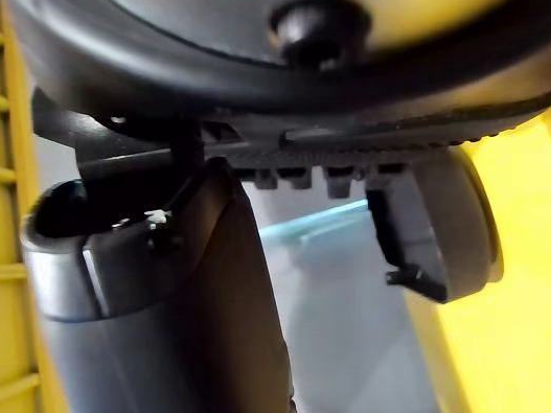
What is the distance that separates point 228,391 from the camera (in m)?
0.071

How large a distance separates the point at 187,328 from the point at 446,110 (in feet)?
0.224

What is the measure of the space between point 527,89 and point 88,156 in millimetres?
92

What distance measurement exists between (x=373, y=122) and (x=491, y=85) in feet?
0.072

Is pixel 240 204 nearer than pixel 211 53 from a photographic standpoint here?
No

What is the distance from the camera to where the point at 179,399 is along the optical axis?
0.214ft

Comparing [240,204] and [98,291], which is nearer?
[98,291]

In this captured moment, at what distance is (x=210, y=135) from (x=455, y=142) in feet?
0.196

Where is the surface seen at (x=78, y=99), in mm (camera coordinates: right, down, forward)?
(-39, -21, 64)

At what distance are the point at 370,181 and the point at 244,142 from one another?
0.047m

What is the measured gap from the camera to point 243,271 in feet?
0.264

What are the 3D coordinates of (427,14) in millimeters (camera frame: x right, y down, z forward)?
(24, -31, 50)

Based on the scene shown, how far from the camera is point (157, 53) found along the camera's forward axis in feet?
0.176

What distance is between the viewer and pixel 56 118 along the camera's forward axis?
0.071m

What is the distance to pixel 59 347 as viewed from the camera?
6.3 cm

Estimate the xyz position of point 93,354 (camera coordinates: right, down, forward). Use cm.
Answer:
(-3.6, 2.9, 6.3)

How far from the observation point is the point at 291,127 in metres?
0.064

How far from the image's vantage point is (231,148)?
0.255 ft

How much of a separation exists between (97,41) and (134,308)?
1.86 inches

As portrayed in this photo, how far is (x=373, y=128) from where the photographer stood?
67mm
